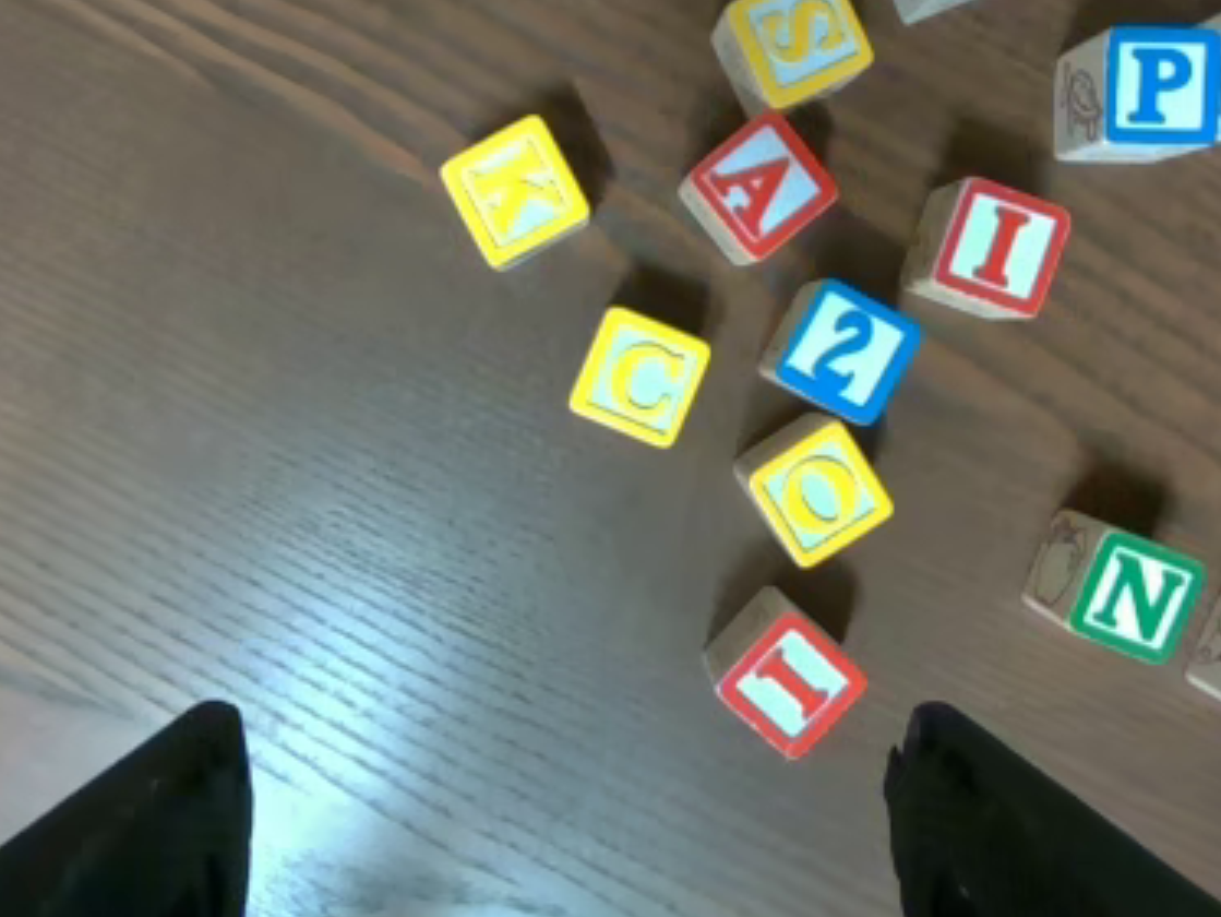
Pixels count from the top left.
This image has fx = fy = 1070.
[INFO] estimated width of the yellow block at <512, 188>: 3.0 centimetres.
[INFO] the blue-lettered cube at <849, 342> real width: 3.3 centimetres.
